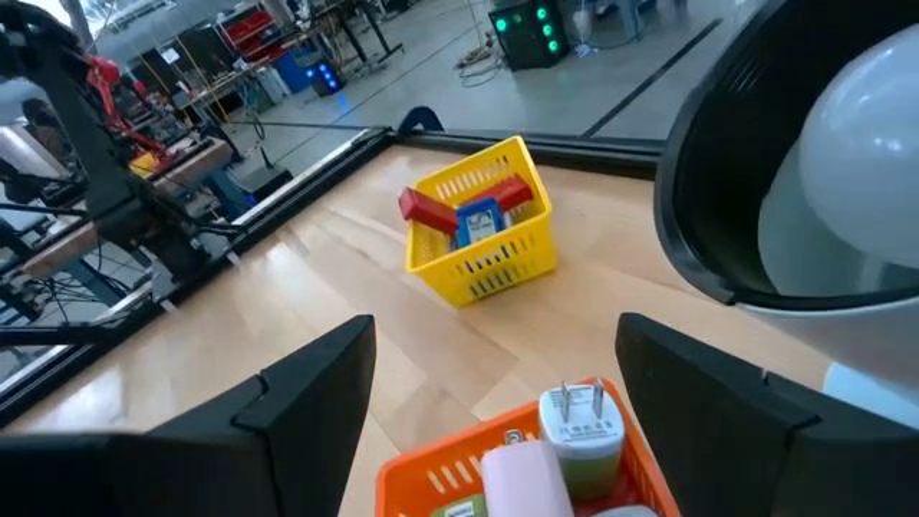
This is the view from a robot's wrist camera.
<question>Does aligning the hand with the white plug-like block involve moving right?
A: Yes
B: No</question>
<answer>A</answer>
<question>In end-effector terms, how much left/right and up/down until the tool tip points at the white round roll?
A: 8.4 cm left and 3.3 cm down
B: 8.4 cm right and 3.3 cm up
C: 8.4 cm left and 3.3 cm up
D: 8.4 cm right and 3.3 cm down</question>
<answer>B</answer>
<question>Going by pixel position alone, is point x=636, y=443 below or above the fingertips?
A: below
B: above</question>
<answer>A</answer>
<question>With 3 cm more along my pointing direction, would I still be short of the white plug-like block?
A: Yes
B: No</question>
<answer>A</answer>
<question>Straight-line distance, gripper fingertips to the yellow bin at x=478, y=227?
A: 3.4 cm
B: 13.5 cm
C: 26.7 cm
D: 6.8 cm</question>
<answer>C</answer>
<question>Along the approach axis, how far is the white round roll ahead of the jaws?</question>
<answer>1.2 cm</answer>
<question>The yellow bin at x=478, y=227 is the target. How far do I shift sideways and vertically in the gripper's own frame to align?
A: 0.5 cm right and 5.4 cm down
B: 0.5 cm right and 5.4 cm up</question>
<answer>A</answer>
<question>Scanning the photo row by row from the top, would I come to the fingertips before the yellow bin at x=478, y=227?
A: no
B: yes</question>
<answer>A</answer>
